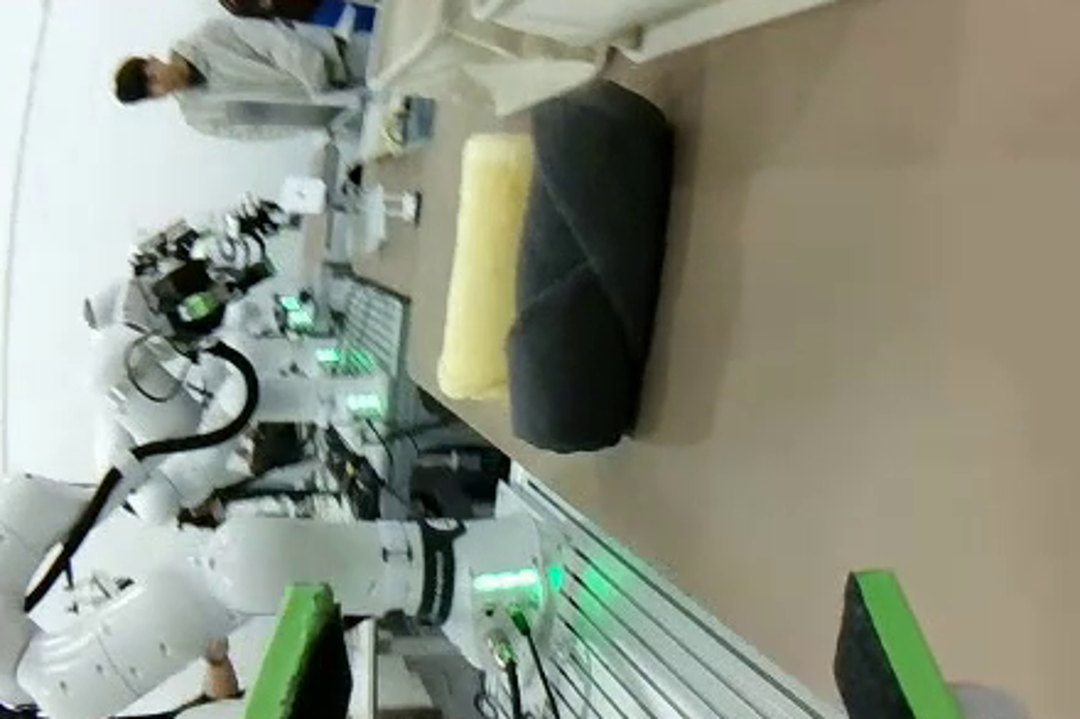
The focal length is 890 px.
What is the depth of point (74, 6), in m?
4.257
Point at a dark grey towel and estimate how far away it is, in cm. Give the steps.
Position in the image: (590, 261)
Edge pixels: (570, 449), (610, 81)
Apparent span = sqrt((610 - 570)^2 + (449 - 81)^2) = 370 px
True span: about 21.7 cm
Distance from the camera = focal length * true span / apparent span = 890 * 21.7 / 370 = 52.2 cm
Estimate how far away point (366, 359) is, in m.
2.354
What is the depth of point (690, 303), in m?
0.502
